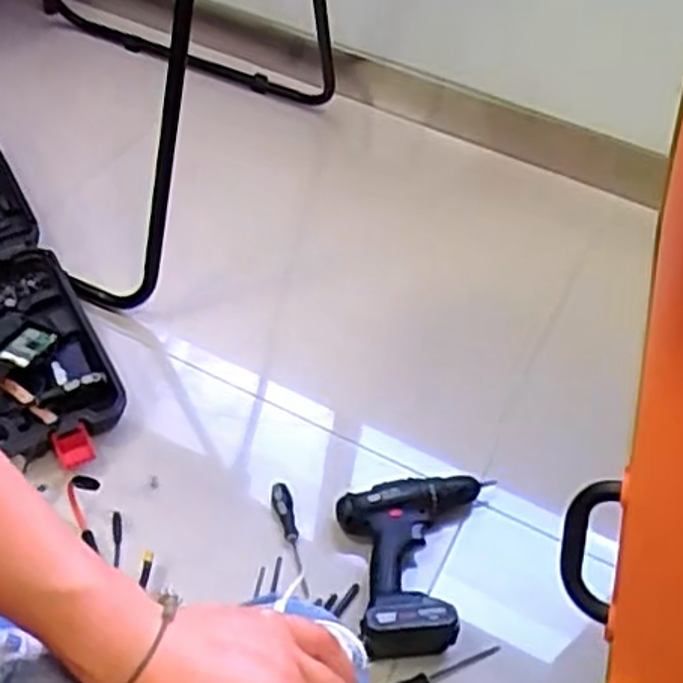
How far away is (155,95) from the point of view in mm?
1579

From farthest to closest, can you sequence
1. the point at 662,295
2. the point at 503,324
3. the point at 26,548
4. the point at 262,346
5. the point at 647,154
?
the point at 262,346
the point at 503,324
the point at 647,154
the point at 662,295
the point at 26,548

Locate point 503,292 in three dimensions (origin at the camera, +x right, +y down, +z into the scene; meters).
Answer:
(0.306, -0.093, 1.683)

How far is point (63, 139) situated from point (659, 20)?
3.737 feet

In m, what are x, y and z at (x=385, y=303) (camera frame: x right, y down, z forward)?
(0.096, -0.083, 1.908)

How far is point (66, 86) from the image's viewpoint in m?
1.68

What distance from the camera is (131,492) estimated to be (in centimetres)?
111.0

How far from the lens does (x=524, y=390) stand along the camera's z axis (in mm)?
1781

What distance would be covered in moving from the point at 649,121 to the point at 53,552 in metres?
1.16

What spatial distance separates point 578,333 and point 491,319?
18.6 centimetres

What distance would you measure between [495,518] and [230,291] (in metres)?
1.20

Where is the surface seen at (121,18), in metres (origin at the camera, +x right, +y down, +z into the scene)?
(-0.428, -0.626, 1.686)

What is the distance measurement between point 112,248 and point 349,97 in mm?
544

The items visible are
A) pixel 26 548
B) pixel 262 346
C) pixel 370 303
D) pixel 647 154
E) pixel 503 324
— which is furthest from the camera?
pixel 262 346

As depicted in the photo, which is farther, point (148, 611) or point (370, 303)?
point (370, 303)

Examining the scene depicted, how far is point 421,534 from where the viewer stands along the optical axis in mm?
1060

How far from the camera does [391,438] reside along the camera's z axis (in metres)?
2.04

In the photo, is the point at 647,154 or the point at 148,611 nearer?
the point at 148,611

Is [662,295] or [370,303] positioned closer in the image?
[662,295]

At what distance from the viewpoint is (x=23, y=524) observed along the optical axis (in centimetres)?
42.9

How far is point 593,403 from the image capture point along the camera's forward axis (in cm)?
170.1

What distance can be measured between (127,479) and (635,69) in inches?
33.23

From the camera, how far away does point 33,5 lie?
5.757ft
